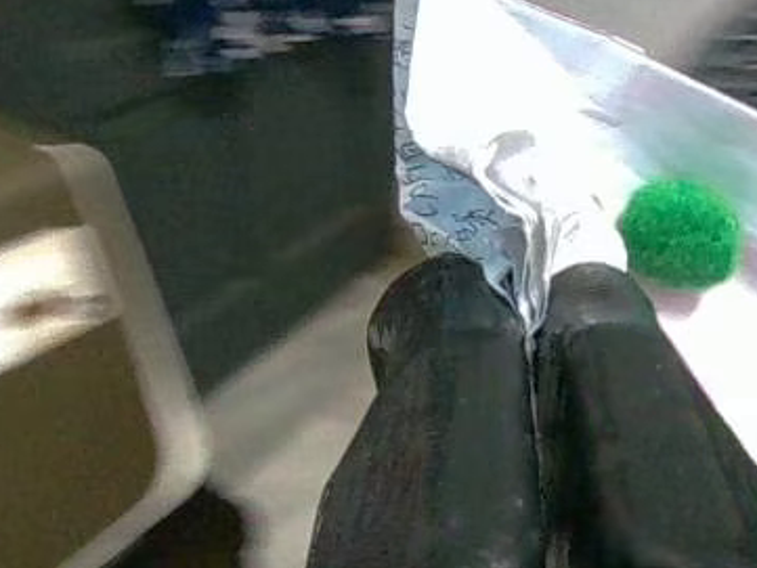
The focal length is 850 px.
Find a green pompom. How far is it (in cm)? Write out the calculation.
Location: (680, 231)
Edges: (679, 181), (679, 286)
Size in pixels = 286 - 181 = 105 px
Physical size ≈ 1.6 cm
Distance from the camera = focal length · physical size / size in pixels = 850 · 1.6 / 105 = 13.0 cm
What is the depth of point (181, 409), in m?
0.485
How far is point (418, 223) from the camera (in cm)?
10.6
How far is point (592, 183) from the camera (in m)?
0.127
